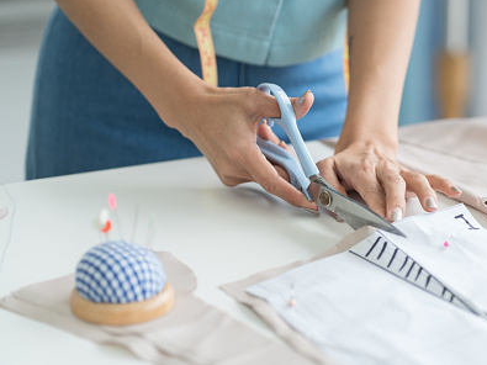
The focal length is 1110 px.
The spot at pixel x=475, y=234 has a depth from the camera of 953 millimetres.
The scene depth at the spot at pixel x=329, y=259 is 916 millimetres.
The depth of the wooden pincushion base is 814 millimetres.
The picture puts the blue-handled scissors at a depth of 1022 millimetres.
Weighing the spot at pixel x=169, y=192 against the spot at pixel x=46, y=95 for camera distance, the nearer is the spot at pixel x=169, y=192.
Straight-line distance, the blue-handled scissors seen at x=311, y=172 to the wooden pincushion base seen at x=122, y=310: 268 millimetres.
